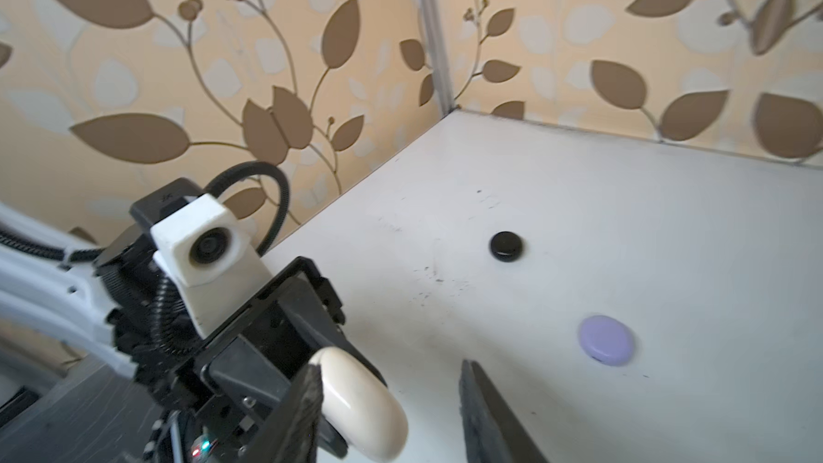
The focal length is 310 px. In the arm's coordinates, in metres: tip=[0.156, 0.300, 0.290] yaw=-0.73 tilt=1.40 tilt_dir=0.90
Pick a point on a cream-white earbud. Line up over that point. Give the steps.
Cream-white earbud: pixel (366, 414)
Going straight down, the gripper lands: below the picture
Error right in the picture ≈ -0.024 m
Error up in the picture ≈ 0.010 m
Picture right, in the arm's axes = (cos(yaw), sin(yaw)) = (cos(-0.73), sin(-0.73)) = (0.745, -0.667)
Picture up, in the arm's axes = (-sin(yaw), cos(yaw)) = (0.667, 0.745)
Move = error right * picture right + error up * picture up = -0.024 * (0.745, -0.667) + 0.010 * (0.667, 0.745) = (-0.011, 0.023) m
New position = tip + move = (0.156, 0.300) + (-0.011, 0.023) = (0.145, 0.323) m
Length of the move = sqrt((-0.011)^2 + 0.023^2) = 0.025 m
Already lined up (within 0.02 m)? 0.025 >= 0.02, so no
